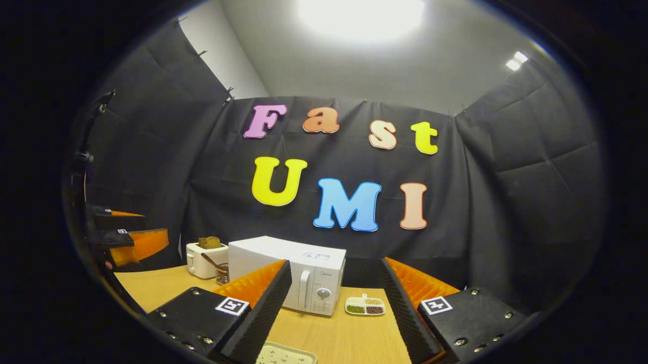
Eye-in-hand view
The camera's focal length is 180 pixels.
**Question:** Which has the larger depth value, point (393, 271) or the shut microwave oven @ (319, 278)?
**Answer:** For point (393, 271) versus the shut microwave oven @ (319, 278), the deeper object is the shut microwave oven @ (319, 278).

**Question:** Give me the direct distance from point (252, 120) to point (393, 87). Round it.
**Answer:** Straight-line distance, point (252, 120) to point (393, 87): 207 centimetres.

**Question:** Distance of point (306, 136) from camera < 200 centimetres? (yes/no)
**Answer:** yes

**Question:** What's the distance between point (393, 271) and the shut microwave oven @ (319, 278)? Round it.
**Answer:** distance from point (393, 271) to the shut microwave oven @ (319, 278) is roughly 43 centimetres

**Question:** Looking at this photo, is point (252, 120) or point (393, 87) farther from where the picture was taken?
**Answer:** Between point (252, 120) and point (393, 87), the one lying at greater depth is point (393, 87).

**Question:** Could you work out the distance between point (291, 194) and point (306, 136)? Round it.
**Answer:** Between point (291, 194) and point (306, 136), the distance is 43 centimetres.

**Question:** Tell me how far into the scene point (216, 100) sits, measured from the camera. Round it.
**Answer:** By my estimate, point (216, 100) is 116 centimetres from the camera.

**Question:** Of point (291, 194) and point (287, 121), which sits deeper in the scene?
**Answer:** As for point (291, 194) and point (287, 121), the farther away is point (287, 121).

